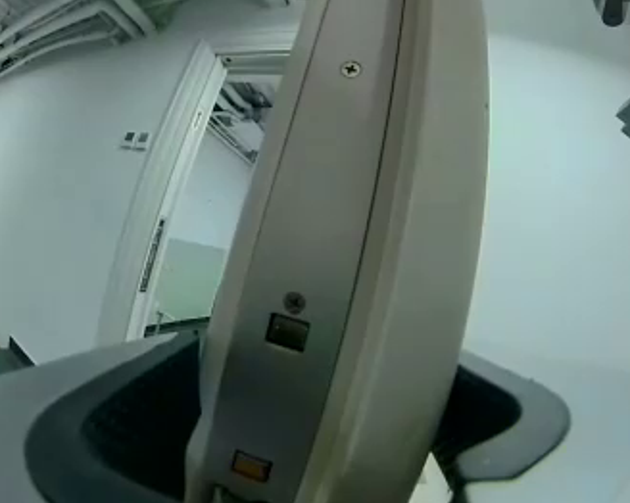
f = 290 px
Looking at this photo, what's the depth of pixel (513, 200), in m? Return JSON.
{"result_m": 0.877}
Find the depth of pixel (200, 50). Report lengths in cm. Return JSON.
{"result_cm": 139.5}
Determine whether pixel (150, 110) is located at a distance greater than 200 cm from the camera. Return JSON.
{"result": false}
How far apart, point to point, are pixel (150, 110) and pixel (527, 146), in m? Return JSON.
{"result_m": 1.921}
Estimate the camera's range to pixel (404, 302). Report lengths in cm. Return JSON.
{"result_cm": 7.7}
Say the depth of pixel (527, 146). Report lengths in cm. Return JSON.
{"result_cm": 86.5}
